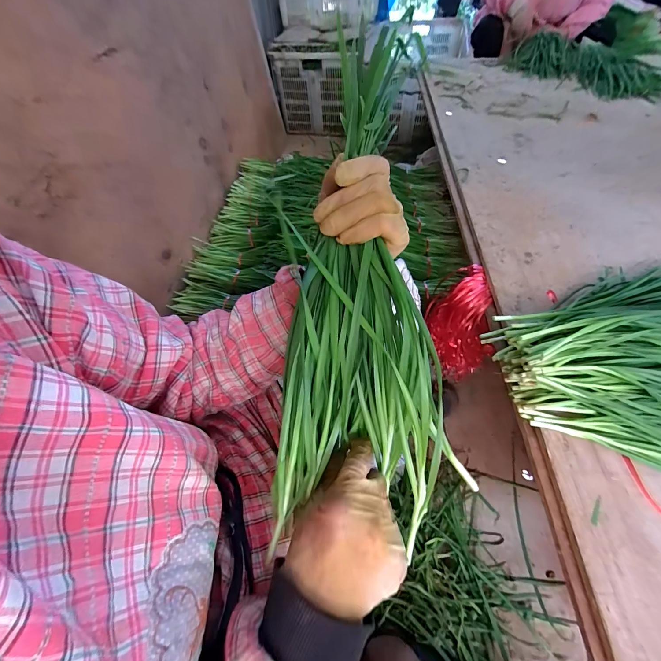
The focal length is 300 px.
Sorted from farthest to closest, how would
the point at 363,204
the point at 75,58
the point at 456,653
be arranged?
the point at 456,653, the point at 75,58, the point at 363,204

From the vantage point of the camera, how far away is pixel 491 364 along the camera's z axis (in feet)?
2.755

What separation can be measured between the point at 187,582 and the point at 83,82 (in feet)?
2.388

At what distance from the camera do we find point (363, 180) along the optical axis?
0.236 m

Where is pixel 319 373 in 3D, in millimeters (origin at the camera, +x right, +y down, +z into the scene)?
(-10, 36, 253)

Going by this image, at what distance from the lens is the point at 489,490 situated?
0.676 m

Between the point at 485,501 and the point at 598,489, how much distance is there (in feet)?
1.274

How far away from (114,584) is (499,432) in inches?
31.32

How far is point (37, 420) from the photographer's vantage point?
15.0 cm

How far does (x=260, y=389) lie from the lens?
0.343 m

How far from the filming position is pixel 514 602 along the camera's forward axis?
22.45 inches

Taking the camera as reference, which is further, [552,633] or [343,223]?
[552,633]

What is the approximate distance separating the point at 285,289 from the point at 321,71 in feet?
5.158

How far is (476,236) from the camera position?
58.4 centimetres

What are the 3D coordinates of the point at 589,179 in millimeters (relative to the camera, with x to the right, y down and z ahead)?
(591, -345, 683)

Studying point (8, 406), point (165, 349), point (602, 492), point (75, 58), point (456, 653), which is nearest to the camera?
point (8, 406)

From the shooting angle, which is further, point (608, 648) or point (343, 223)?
point (608, 648)

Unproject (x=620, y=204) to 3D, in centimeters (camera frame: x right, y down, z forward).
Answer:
(60.6, -26.5, 62.5)

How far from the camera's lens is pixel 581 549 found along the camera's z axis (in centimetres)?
31.0

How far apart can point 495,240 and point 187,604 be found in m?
0.659

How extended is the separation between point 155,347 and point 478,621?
2.370 feet

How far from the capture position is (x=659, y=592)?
0.946ft

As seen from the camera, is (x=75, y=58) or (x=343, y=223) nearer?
(x=343, y=223)
